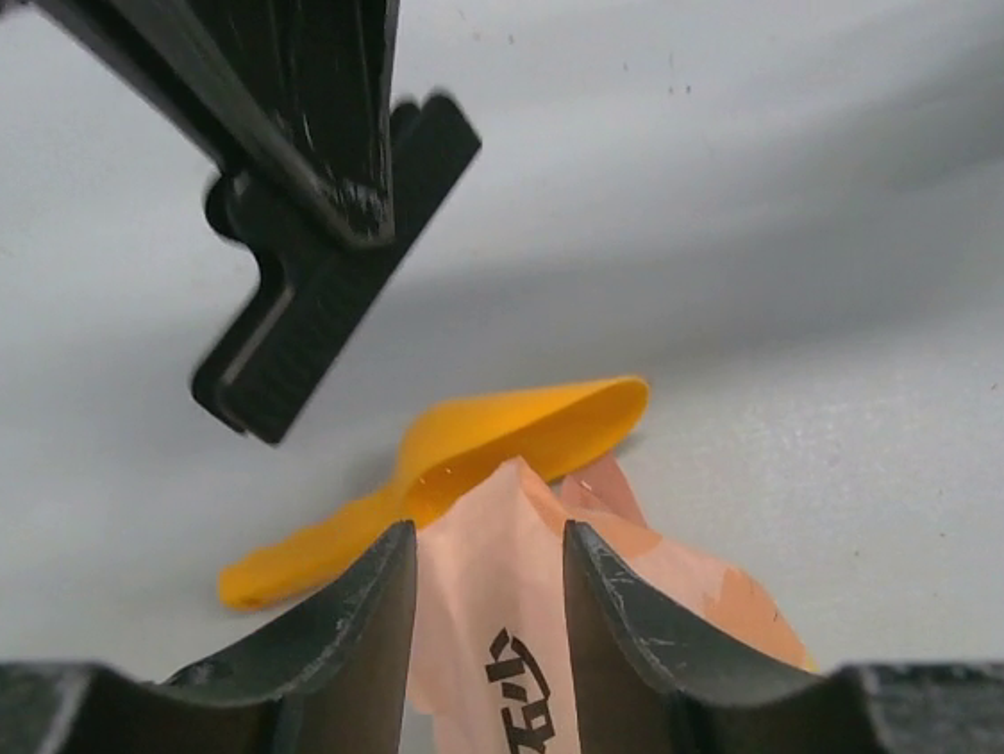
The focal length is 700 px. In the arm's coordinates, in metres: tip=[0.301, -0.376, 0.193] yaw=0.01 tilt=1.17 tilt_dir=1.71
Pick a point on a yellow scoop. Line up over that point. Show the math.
Yellow scoop: pixel (560, 427)
Where the gripper would land: (527, 534)
Offset right in the picture: about -0.014 m (measured parallel to the ground, though from here the point appears right of the landing spot)
Offset up in the picture: about 0.057 m
Picture right, in the arm's axes = (cos(yaw), sin(yaw)) = (cos(0.01), sin(0.01)) = (1.000, 0.010)
Picture up, in the arm's axes = (-sin(yaw), cos(yaw)) = (-0.010, 1.000)
Move = offset right * picture right + offset up * picture up = -0.014 * (1.000, 0.010) + 0.057 * (-0.010, 1.000) = (-0.015, 0.057) m
New position = tip + move = (0.301, -0.376) + (-0.015, 0.057) = (0.286, -0.319) m
Distance to move = sqrt((-0.015)^2 + 0.057^2) = 0.059 m
Lined up before the move (within 0.02 m)? 0.059 >= 0.02, so no
